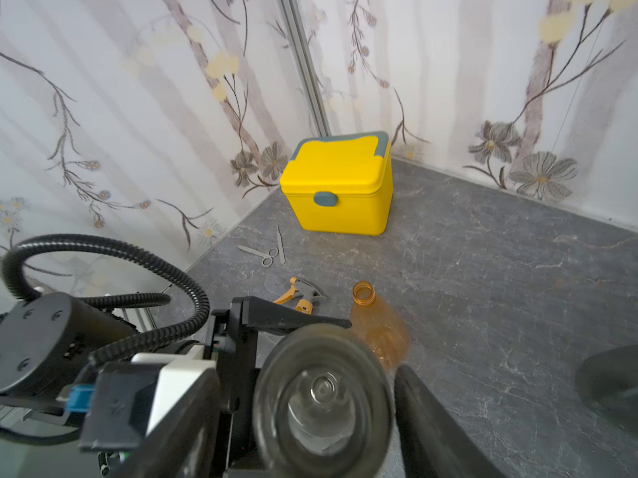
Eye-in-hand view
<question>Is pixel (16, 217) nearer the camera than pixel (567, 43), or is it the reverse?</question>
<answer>Pixel (567, 43).</answer>
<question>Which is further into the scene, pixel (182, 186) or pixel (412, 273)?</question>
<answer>Pixel (182, 186).</answer>
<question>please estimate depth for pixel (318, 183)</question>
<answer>53.2 cm.</answer>
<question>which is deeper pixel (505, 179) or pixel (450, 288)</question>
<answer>Pixel (505, 179).</answer>
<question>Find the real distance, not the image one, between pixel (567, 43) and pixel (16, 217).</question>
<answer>97.6 cm.</answer>
